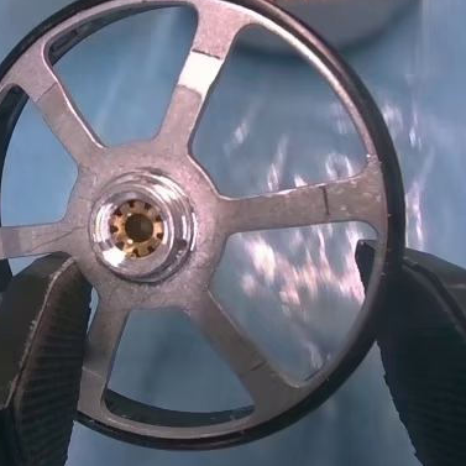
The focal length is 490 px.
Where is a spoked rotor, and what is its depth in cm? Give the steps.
Pixel: (147, 224)
Edges: (26, 38), (341, 381)
Size in pixels = √((341 − 26)² + (381 − 38)²) = 466 px
Real size ≈ 8.4 cm
Depth = focal length × real size / size in pixels = 490 × 8.4 / 466 = 8.8 cm
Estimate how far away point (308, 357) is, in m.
0.138
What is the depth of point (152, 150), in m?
0.090
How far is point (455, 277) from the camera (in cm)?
7.6
